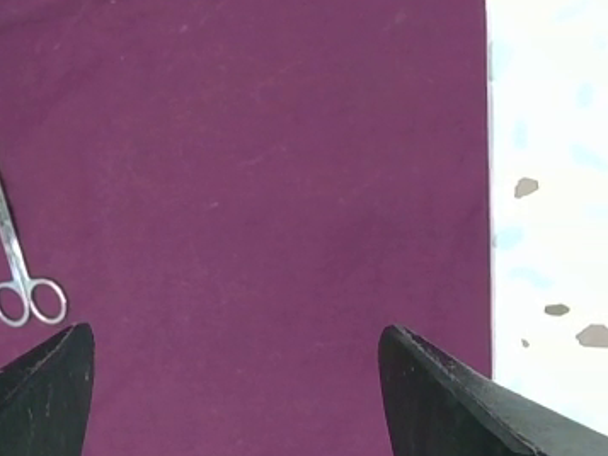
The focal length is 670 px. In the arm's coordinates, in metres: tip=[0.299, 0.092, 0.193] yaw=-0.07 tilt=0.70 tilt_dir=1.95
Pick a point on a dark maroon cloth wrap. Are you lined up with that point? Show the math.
Dark maroon cloth wrap: pixel (225, 67)
Spot straight below the gripper: (370, 208)
Gap right in the picture ~ -0.071 m
Gap up in the picture ~ 0.064 m
Picture right, in the arm's axes = (cos(yaw), sin(yaw)) = (cos(-0.07), sin(-0.07)) = (0.998, -0.070)
Picture up, in the arm's axes = (-sin(yaw), cos(yaw)) = (0.070, 0.998)
Move = gap right * picture right + gap up * picture up = -0.071 * (0.998, -0.070) + 0.064 * (0.070, 0.998) = (-0.066, 0.069) m
Target = tip + move = (0.299, 0.092) + (-0.066, 0.069) = (0.233, 0.161) m
Length of the move = sqrt((-0.066)**2 + 0.069**2) = 0.095 m
Lined up (within 0.02 m)? 0.095 >= 0.02, so no
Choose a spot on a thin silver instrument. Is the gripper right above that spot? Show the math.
Thin silver instrument: pixel (21, 285)
Spot straight below the gripper: (370, 208)
Gap right in the picture ~ -0.202 m
Gap up in the picture ~ -0.058 m
Picture right, in the arm's axes = (cos(yaw), sin(yaw)) = (cos(-0.07), sin(-0.07)) = (0.998, -0.070)
Picture up, in the arm's axes = (-sin(yaw), cos(yaw)) = (0.070, 0.998)
Move = gap right * picture right + gap up * picture up = -0.202 * (0.998, -0.070) + (-0.058) * (0.070, 0.998) = (-0.206, -0.044) m
Target = tip + move = (0.299, 0.092) + (-0.206, -0.044) = (0.093, 0.048) m
Length of the move = sqrt((-0.206)**2 + (-0.044)**2) = 0.211 m
Lined up (within 0.02 m)? 0.211 >= 0.02, so no
